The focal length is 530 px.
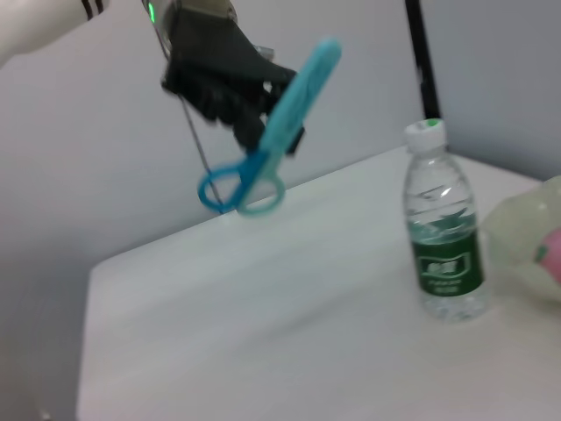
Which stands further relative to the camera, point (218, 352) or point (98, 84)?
point (98, 84)

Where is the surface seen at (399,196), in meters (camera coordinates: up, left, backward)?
(0.022, -0.163, -0.767)

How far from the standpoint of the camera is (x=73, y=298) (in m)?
0.875

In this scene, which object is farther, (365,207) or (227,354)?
(365,207)

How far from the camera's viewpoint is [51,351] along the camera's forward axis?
0.896 m

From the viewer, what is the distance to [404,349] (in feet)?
1.529

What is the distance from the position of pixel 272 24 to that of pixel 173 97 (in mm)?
190

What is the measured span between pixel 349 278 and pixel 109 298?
1.110 feet

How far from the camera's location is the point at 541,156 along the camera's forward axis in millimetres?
711

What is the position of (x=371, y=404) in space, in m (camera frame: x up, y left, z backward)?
(-0.151, -0.066, -0.418)

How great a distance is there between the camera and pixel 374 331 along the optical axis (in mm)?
499

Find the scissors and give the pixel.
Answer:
(273,149)

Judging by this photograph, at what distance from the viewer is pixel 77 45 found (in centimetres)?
76.1

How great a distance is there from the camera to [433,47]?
2.857 ft

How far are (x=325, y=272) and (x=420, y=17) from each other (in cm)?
49.2

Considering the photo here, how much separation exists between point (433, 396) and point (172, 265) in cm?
45.5

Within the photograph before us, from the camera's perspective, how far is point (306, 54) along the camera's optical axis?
857 mm

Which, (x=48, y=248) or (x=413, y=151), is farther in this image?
(x=48, y=248)
